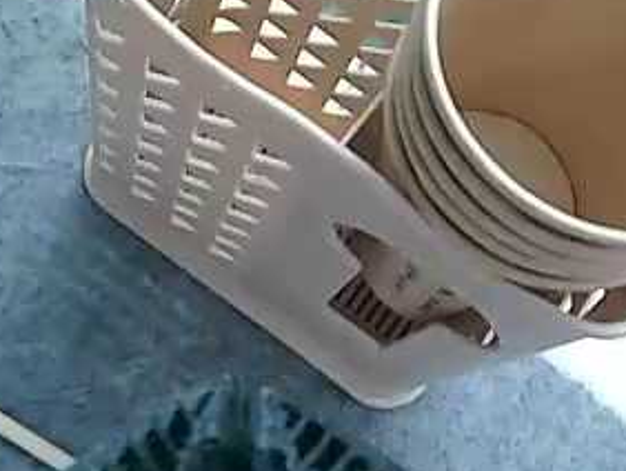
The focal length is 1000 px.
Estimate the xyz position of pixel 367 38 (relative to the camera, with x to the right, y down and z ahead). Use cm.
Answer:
(1.6, -5.8, 29.4)

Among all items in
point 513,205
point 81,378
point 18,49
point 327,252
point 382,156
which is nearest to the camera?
point 513,205

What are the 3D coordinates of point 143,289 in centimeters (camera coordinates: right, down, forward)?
(-5.8, 1.9, 34.2)

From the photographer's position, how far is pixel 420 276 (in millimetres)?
240

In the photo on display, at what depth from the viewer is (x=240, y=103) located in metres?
0.209

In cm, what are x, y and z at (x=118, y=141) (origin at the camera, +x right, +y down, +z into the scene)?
(-5.6, -2.7, 28.6)

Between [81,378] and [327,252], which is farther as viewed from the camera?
[81,378]

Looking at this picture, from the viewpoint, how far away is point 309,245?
259 millimetres

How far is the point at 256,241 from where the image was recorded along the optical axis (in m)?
0.284

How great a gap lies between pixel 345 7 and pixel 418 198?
10.5 centimetres

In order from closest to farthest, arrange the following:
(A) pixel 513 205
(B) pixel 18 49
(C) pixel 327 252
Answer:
(A) pixel 513 205, (C) pixel 327 252, (B) pixel 18 49

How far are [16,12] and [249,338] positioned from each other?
0.144 m

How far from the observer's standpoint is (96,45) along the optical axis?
0.776 ft

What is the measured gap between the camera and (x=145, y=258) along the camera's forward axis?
34.6cm

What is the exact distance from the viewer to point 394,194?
8.00 inches

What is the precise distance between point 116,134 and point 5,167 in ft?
0.261

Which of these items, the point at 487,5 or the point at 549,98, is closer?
the point at 487,5

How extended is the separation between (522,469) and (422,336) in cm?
11.5

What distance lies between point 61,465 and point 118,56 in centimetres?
14.6

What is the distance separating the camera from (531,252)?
19.0 centimetres

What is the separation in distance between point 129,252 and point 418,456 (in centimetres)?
12.2

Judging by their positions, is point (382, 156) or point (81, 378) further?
point (81, 378)

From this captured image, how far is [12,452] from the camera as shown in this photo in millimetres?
319
